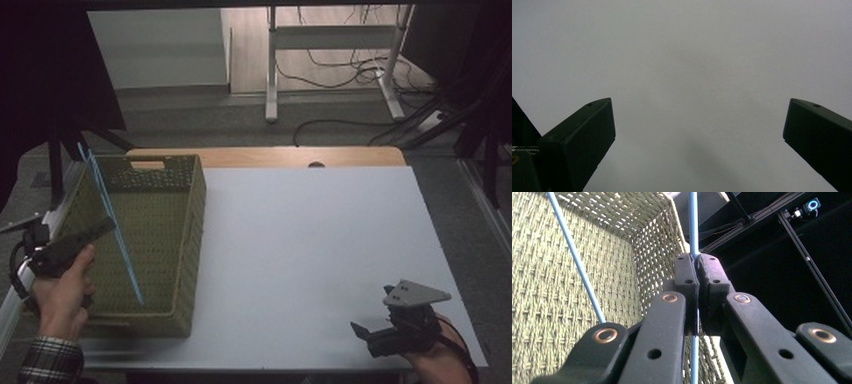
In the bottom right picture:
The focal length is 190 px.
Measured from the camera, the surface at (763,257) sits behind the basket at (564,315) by 1.195 m.
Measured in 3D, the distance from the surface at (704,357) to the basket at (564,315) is 0.163 m.
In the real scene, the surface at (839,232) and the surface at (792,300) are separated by 0.489 m, point to point.
